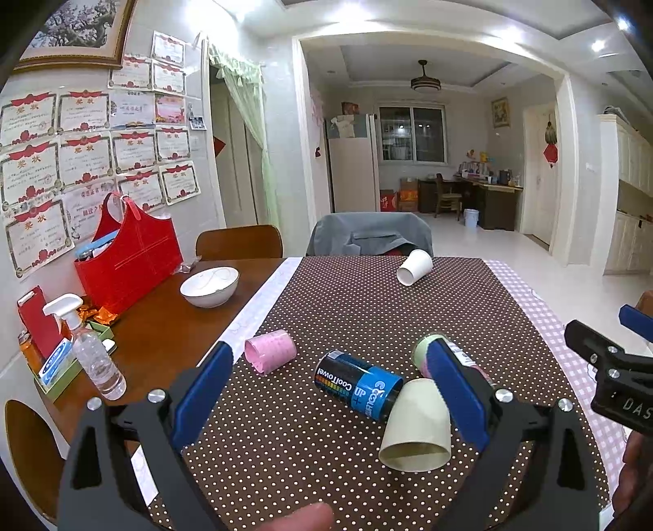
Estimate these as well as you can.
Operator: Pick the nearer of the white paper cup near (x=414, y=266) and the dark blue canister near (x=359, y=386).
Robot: dark blue canister
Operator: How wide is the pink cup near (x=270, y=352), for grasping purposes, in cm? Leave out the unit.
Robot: 6.1
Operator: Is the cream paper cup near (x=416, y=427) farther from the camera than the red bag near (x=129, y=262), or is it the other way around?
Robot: red bag
